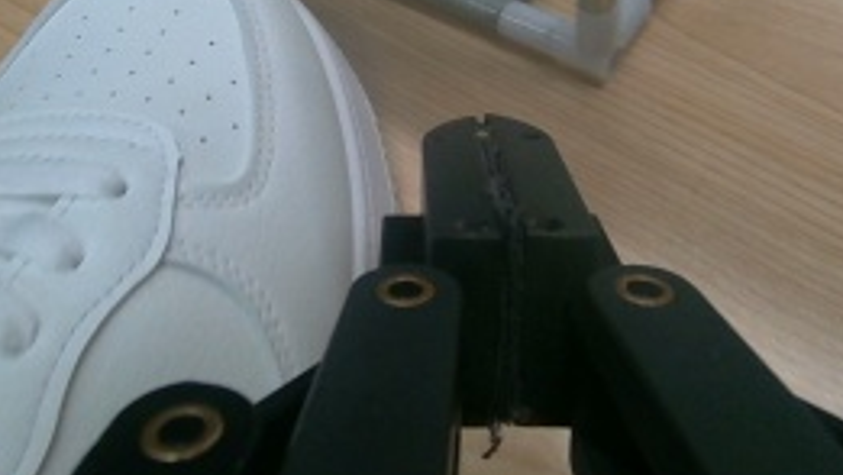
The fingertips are 6.7 cm off the work surface.
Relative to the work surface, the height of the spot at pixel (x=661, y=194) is 0.0 cm.
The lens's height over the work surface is 16.7 cm.
